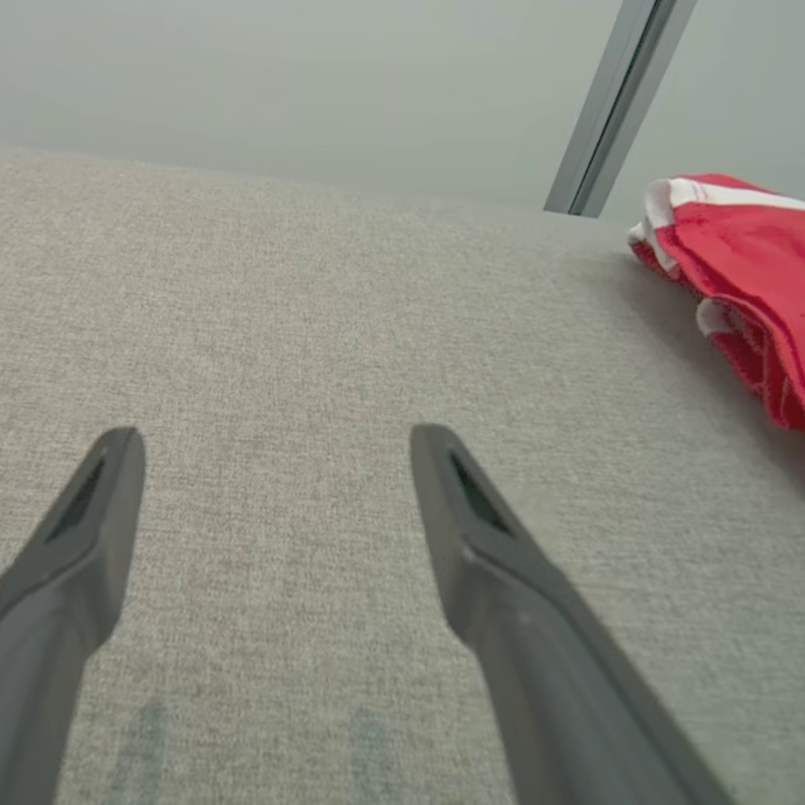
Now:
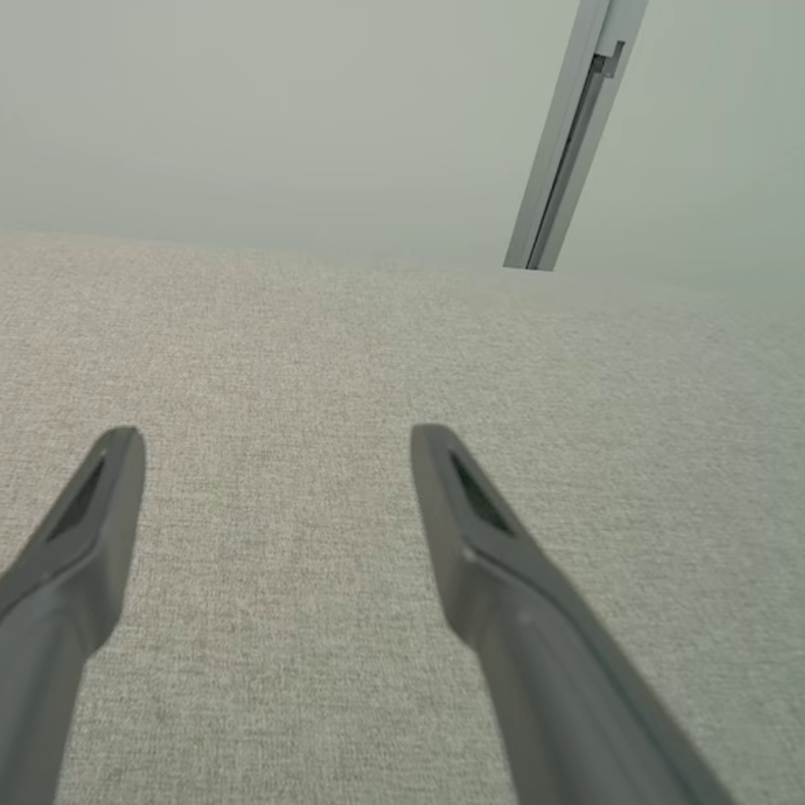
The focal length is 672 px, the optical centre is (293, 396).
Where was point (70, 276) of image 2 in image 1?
[42, 200]
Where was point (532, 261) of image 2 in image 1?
[578, 200]
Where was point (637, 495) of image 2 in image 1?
[728, 514]
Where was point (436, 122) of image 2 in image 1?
[481, 41]
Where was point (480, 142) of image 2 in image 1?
[529, 67]
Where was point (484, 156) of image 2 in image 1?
[532, 84]
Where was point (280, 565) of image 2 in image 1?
[269, 598]
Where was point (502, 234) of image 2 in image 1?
[544, 175]
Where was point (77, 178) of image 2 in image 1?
[73, 90]
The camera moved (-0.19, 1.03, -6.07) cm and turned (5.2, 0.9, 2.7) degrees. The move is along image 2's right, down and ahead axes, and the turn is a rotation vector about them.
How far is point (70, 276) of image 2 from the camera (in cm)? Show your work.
In image 1: (42, 200)
Lens distortion: small
With the camera's turn undone = (42, 200) rotated by (-5.2, -0.9, -2.7) degrees = (28, 276)
Disparity in x = 28 - 70 = -42 px
Pixels from centre = 28 - 293 = -265 px
Depth = (focal length * move right - pixels from centre * move ahead) / disparity = (672 * (-0.19) - (-265) * (-6.07)) / (-42) = (-127.68 - 1608.55) / (-42) = -1736.23 / (-42) = 41.3 cm
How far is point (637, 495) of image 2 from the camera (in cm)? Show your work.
In image 1: (728, 514)
Lens distortion: small
With the camera's turn undone = (728, 514) rotated by (-5.2, -0.9, -2.7) degrees = (728, 556)
Disparity in x = 728 - 637 = 91 px
Pixels from centre = 728 - 293 = 435 px
Depth = (focal length * move right - pixels from centre * move ahead) / disparity = (672 * (-0.19) - 435 * (-6.07)) / 91 = (-127.68 - (-2640.45)) / 91 = 2512.77 / 91 = 27.6 cm
